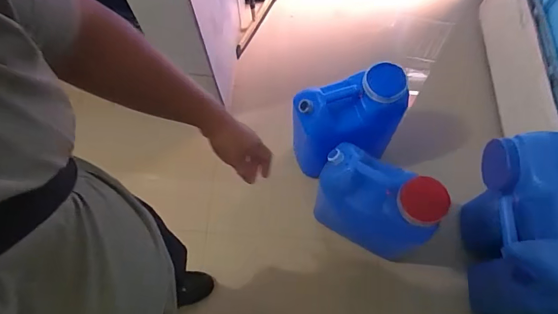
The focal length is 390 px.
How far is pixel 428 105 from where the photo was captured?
1668 mm

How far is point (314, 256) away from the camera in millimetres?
1346

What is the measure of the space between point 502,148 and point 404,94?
0.298m

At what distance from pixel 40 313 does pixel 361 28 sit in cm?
207.1

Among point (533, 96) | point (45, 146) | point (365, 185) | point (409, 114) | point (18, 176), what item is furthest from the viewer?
point (409, 114)

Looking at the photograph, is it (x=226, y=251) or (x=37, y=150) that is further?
(x=226, y=251)

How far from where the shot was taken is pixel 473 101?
5.058 feet

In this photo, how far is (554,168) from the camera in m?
0.813

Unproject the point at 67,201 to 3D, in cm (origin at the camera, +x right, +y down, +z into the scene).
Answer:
(-17.2, 3.6, 31.7)

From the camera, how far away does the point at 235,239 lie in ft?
4.565

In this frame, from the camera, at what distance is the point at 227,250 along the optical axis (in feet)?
4.480

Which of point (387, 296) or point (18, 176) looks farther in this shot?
point (387, 296)

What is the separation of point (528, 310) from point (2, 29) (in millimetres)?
1282

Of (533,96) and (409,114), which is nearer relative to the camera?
(533,96)

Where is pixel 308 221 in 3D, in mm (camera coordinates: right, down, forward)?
(110, 237, 1438)

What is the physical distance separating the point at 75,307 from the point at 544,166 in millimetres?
890

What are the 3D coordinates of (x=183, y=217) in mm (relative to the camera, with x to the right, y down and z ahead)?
(-344, 220, 1407)

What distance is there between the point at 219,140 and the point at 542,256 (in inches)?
28.87

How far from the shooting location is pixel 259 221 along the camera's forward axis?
1.449 meters

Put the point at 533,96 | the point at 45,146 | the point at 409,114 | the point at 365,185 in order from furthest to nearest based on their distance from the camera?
the point at 409,114, the point at 533,96, the point at 365,185, the point at 45,146

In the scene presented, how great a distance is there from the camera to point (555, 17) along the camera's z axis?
1.184 meters

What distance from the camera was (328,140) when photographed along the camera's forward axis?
122.3cm

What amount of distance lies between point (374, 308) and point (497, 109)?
859 millimetres
